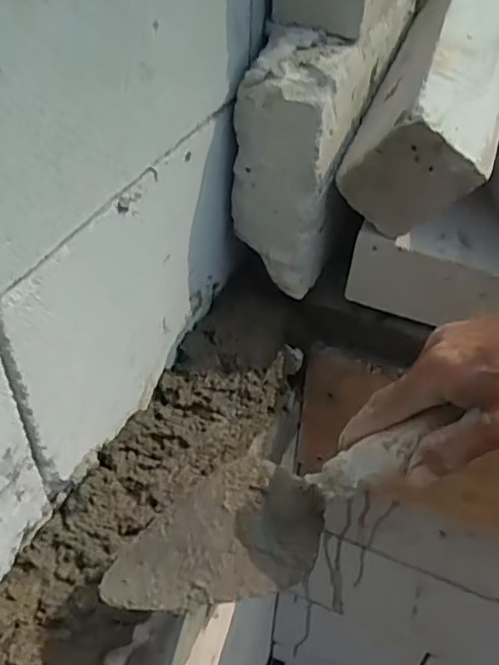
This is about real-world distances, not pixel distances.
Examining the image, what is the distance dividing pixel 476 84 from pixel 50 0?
38.4 cm

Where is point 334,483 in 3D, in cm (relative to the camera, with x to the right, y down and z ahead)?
(4.7, 8.5, 36.0)

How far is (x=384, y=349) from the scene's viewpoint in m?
0.627

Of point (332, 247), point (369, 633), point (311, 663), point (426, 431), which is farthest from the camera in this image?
point (311, 663)

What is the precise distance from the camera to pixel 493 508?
653 millimetres

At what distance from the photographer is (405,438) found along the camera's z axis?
355mm

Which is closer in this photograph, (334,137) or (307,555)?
(307,555)

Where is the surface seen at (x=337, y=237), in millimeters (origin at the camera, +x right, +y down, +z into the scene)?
(80, -86, 597)

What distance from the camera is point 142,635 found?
0.411 m

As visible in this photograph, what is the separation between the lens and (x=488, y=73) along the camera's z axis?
595mm

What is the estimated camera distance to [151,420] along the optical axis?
50.2 centimetres

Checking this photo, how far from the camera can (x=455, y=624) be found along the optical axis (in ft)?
2.867

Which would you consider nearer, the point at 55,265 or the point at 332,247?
the point at 55,265

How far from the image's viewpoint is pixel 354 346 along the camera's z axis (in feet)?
2.091

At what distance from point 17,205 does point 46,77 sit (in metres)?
0.060

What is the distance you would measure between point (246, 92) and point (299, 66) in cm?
4.4

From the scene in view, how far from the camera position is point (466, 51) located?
1.835ft

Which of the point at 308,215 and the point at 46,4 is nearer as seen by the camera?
the point at 46,4

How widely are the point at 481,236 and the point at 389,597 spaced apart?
581 mm

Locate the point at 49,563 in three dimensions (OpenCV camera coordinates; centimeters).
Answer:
(-12.7, 14.7, 41.7)

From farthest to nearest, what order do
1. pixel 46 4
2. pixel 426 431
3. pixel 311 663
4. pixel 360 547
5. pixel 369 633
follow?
pixel 311 663, pixel 369 633, pixel 360 547, pixel 426 431, pixel 46 4

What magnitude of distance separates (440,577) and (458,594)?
3.7cm

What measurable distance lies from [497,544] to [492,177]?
0.448m
